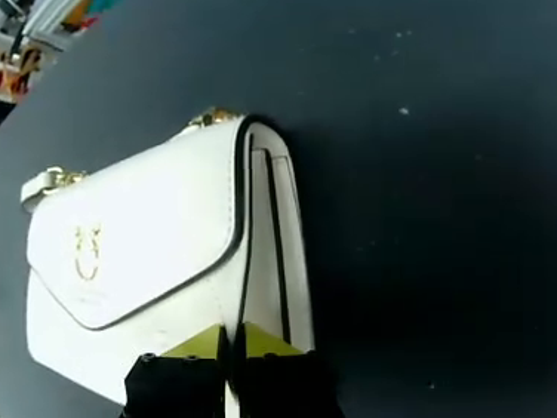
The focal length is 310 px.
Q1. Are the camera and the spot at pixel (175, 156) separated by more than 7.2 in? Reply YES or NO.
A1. NO.

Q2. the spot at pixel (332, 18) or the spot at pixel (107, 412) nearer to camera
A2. The spot at pixel (332, 18).

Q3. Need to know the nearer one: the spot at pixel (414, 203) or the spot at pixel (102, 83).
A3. The spot at pixel (414, 203).

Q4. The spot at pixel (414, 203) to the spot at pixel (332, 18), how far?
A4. ~4.3 in.

